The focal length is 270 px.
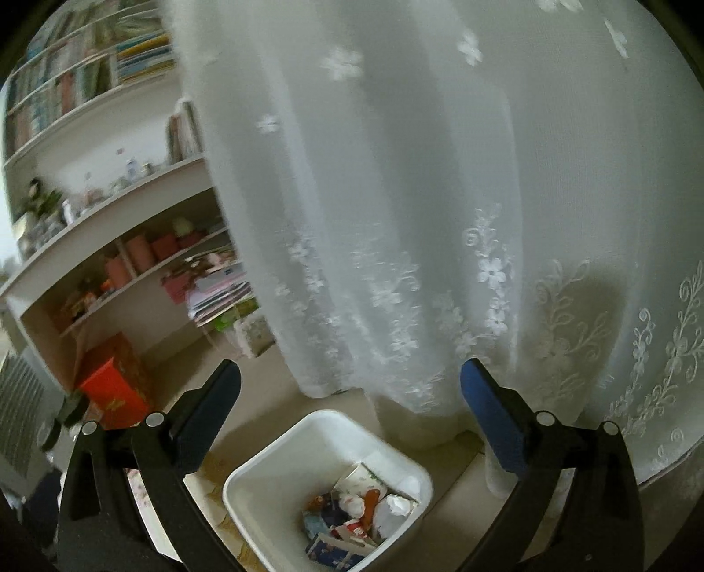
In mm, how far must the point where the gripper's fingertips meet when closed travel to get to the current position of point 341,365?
546

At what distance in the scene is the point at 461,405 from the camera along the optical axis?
424mm

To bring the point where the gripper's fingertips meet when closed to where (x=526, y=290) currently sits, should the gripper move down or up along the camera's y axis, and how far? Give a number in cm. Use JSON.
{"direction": "up", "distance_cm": 3.4}

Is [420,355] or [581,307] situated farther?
[420,355]

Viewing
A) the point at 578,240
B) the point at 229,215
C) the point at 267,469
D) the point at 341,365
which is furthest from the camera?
the point at 341,365

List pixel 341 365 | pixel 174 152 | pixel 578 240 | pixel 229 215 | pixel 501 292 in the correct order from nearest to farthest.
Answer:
pixel 578 240
pixel 501 292
pixel 229 215
pixel 341 365
pixel 174 152

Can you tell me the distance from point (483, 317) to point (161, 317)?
1324 mm

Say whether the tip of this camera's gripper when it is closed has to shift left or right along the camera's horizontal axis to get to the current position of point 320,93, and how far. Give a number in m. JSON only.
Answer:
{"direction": "left", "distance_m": 0.036}

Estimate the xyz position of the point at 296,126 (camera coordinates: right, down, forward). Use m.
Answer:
(-0.072, -0.205, 0.296)

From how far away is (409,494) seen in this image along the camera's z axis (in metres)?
0.342

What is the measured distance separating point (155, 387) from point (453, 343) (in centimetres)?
125.3

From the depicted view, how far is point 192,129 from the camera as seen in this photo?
0.785 m

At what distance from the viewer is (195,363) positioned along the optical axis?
1033 mm

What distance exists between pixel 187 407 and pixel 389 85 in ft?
0.945

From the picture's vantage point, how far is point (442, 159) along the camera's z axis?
242mm

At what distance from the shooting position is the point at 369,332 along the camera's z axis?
0.365m

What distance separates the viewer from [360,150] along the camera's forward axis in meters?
0.250

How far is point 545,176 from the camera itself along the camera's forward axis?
0.134 meters

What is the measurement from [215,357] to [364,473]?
0.878 m

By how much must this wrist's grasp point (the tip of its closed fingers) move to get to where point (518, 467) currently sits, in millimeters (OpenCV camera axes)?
(49, 18, -72)

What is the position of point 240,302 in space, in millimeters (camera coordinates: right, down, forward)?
(-403, 53, 902)

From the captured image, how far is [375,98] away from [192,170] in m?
0.761

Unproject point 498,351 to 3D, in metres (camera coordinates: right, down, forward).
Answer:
(0.203, 0.090, 0.333)

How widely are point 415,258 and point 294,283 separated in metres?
0.315

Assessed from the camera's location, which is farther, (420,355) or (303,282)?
(303,282)

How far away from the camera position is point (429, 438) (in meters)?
0.459

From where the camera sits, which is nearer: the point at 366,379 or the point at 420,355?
the point at 420,355
